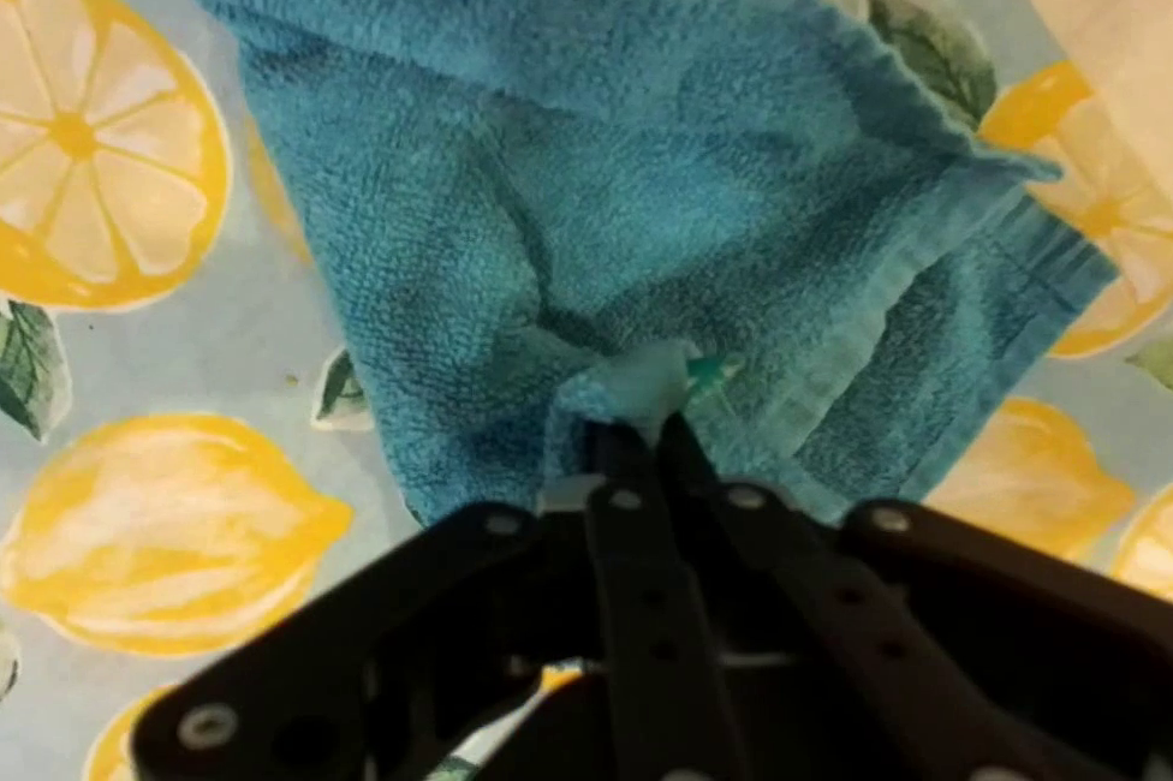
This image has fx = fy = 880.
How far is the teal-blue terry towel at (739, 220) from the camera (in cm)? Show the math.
Real span ≈ 18.9 cm
Edge pixels: (301, 220), (1059, 220)
Span in the image = 1059 - 301 = 758 px
Distance = focal length × real span / span in the image = 880 × 18.9 / 758 = 21.9 cm
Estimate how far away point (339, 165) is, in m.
0.19
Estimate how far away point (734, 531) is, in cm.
11.9
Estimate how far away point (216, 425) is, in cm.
22.4
